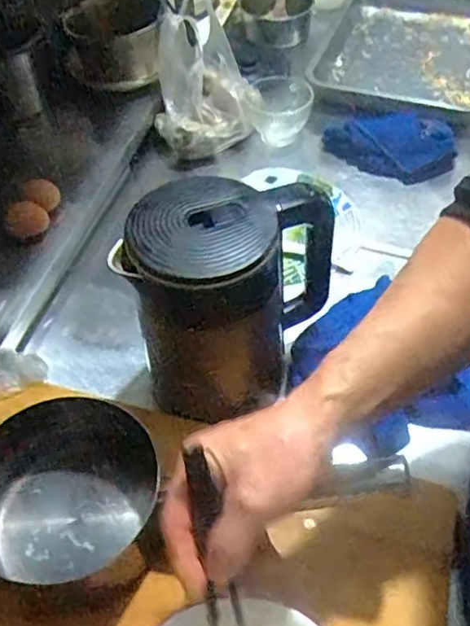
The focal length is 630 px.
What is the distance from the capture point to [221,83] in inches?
38.65

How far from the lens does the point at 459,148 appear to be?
0.954 metres

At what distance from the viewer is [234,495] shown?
379 millimetres

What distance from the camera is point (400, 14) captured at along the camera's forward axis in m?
1.307

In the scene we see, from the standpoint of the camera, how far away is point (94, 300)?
79.8cm

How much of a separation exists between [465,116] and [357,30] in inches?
16.08

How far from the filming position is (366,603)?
0.516 m

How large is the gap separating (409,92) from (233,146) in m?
0.344

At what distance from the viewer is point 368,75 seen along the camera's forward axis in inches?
44.59

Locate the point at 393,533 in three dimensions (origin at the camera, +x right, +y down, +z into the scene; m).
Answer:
(0.140, 0.196, 0.555)

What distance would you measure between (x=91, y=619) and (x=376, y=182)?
683 millimetres

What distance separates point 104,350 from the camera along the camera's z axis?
29.26 inches

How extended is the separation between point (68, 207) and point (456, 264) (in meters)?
0.546

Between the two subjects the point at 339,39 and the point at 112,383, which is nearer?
the point at 112,383

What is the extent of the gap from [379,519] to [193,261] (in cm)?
28.6

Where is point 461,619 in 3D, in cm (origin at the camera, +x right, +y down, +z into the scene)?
(18.7, 25.3, 51.6)

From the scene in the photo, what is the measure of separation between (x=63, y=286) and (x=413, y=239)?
45.5 centimetres

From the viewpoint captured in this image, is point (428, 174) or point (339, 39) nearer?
point (428, 174)

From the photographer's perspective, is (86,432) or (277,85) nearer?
(86,432)

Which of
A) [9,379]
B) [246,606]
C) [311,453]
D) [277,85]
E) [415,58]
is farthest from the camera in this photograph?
[415,58]

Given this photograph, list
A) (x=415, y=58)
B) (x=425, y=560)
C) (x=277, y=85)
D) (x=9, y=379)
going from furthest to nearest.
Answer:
1. (x=415, y=58)
2. (x=277, y=85)
3. (x=9, y=379)
4. (x=425, y=560)

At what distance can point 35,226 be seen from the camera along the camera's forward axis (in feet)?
2.565

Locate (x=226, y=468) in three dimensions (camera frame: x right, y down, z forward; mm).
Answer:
(-5, 94, 381)
